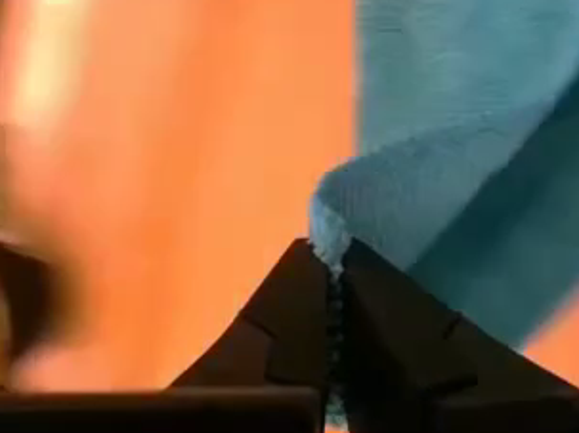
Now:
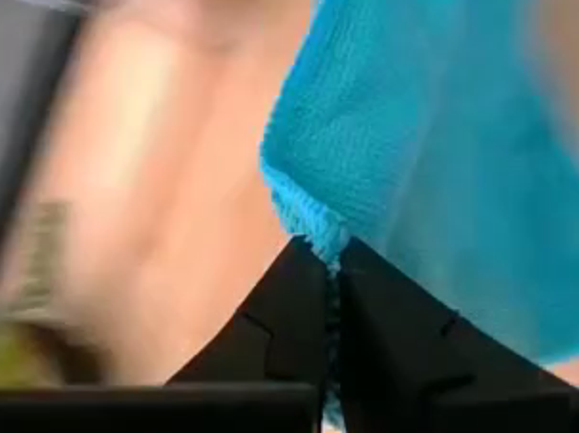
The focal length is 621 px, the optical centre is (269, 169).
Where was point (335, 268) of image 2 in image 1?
on the gripper
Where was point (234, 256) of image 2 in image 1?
[152, 157]
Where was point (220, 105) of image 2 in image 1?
[129, 4]
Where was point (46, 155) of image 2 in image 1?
out of view
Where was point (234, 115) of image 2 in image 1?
[142, 13]
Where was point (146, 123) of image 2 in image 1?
[67, 30]
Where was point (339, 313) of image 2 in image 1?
on the gripper
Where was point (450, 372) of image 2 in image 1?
on the gripper
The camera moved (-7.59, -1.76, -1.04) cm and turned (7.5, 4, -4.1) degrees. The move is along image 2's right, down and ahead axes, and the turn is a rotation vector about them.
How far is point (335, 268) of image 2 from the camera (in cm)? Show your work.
Match in image 1: it moves with the camera, so can't triangulate
Estimated depth ≈ 9.3 cm
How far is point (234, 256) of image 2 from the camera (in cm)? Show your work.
Match in image 1: (152, 157)
Lens distortion: small
With the camera's turn undone = (152, 157) rotated by (-7.5, -4, 4.1) degrees = (104, 229)
Disparity in x = 104 - 234 = -130 px
Pixels from centre = 104 - 269 = -165 px
Depth = (focal length × move right - pixels from centre × move ahead) / disparity = (621 × (-7.59) - (-165) × (-1.04)) / (-130) = (-4713.39 - 171.6) / (-130) = -4884.99 / (-130) = 37.6 cm
